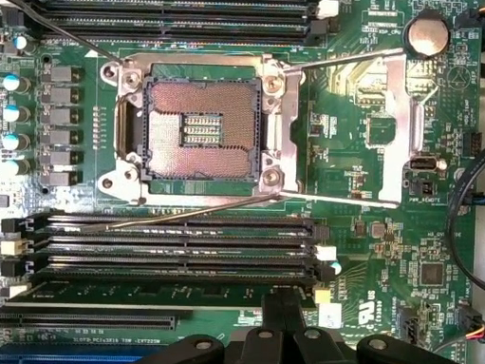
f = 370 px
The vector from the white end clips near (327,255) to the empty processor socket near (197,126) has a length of 3.5 inches.
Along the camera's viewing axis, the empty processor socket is 7.5 inches out.
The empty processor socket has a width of 2.3 inches.
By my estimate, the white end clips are 6.9 inches from the camera.
